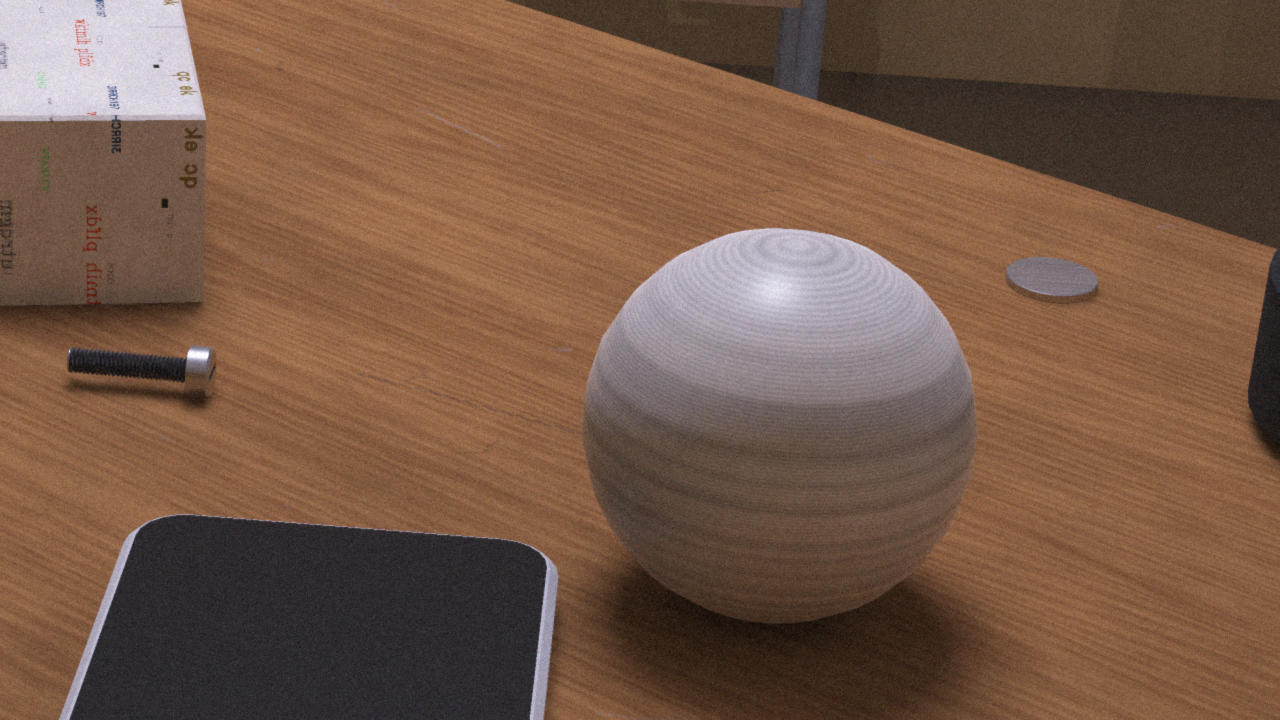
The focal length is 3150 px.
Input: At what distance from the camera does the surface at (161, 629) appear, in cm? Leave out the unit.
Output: 49.6
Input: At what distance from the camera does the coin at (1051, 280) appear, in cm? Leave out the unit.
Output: 66.0
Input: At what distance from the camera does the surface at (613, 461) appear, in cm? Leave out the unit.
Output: 50.5
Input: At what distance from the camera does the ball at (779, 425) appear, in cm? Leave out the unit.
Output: 48.9
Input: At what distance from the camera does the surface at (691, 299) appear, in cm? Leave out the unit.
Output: 50.1
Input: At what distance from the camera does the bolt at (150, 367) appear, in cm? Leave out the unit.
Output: 58.4
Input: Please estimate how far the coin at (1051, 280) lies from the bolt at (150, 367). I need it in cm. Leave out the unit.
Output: 19.3
